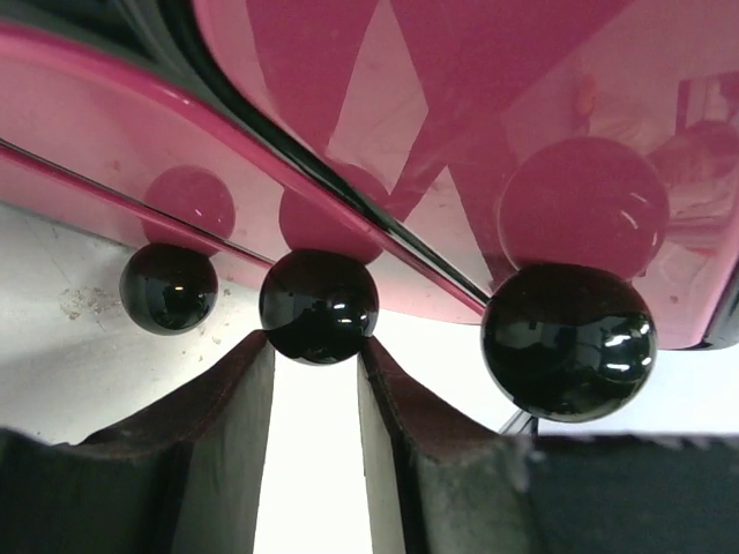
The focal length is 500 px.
1. Which is the closer of the two, point (475, 434) or point (682, 369)?
Point (475, 434).
2. In this photo, does point (465, 169) lie less than 20 cm from the point the shot was taken from? Write 1 for yes and 0 for no.
1
3. Who is nearer to the camera, point (351, 326) or point (540, 309)?
Point (540, 309).
